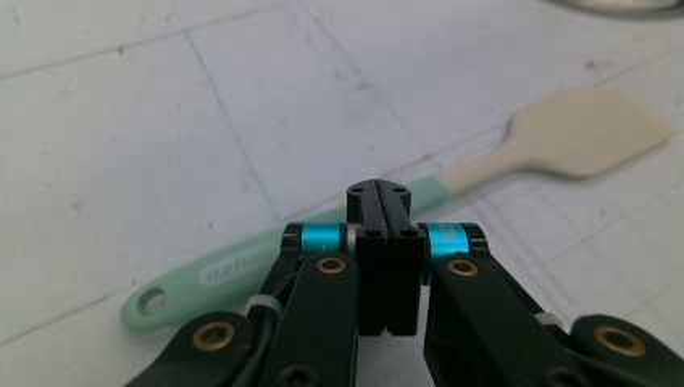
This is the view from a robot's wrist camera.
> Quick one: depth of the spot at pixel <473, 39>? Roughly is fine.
Roughly 18 centimeters
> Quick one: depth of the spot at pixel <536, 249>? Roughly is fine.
Roughly 12 centimeters
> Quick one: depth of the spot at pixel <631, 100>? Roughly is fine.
Roughly 16 centimeters
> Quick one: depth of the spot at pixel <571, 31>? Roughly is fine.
Roughly 19 centimeters
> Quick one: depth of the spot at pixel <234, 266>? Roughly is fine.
Roughly 9 centimeters
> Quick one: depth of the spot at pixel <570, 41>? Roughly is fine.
Roughly 18 centimeters
